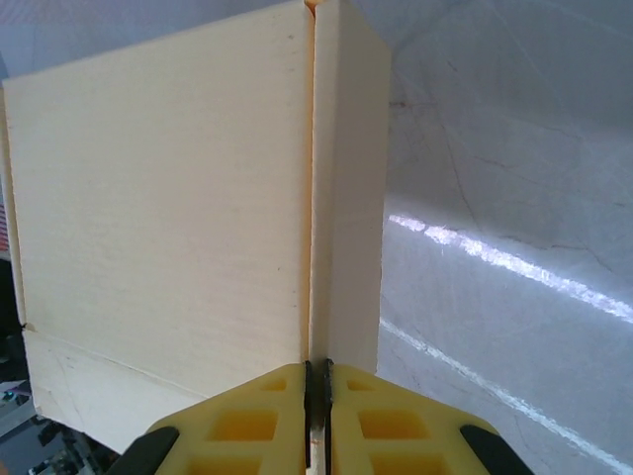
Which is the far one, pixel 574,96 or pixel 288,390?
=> Pixel 574,96 lies farther out.
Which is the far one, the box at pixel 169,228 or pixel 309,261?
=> The box at pixel 169,228 lies farther out.
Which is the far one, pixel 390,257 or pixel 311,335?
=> Pixel 390,257 lies farther out.
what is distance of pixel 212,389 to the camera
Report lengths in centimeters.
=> Estimated at 11.3 cm.
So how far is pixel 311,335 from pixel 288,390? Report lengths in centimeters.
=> Best guess: 1.7 cm.
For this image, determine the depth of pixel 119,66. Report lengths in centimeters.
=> Around 11.5 cm.
